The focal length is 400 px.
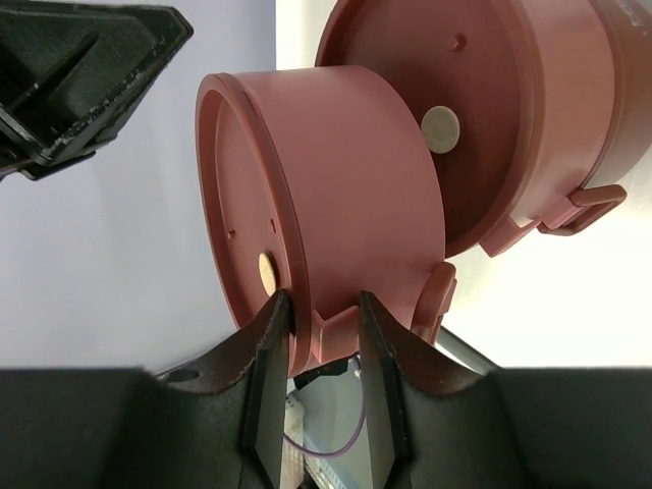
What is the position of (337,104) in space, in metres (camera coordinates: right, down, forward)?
(0.003, -0.053, 0.145)

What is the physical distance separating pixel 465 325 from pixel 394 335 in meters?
0.342

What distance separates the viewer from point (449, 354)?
0.444m

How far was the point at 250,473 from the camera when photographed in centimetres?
7.0

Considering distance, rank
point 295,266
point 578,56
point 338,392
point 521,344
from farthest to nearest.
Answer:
point 338,392 → point 521,344 → point 578,56 → point 295,266

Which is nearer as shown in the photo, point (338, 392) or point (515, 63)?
point (515, 63)

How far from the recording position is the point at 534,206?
0.598ft

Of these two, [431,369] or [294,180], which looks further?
[294,180]

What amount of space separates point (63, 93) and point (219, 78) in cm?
8.0

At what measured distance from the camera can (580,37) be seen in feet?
0.533

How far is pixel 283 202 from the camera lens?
0.127 meters

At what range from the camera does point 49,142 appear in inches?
6.78

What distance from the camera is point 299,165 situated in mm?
131

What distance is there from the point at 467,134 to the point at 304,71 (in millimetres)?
75

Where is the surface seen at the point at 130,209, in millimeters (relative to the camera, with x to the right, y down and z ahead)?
(-296, -59, 589)

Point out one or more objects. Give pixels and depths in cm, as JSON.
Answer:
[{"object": "bottom tier", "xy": [510, 122], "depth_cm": 15.7}, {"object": "top tier", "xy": [336, 194], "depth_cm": 13.4}]

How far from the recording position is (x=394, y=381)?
0.073 m

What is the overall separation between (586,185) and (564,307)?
156 mm
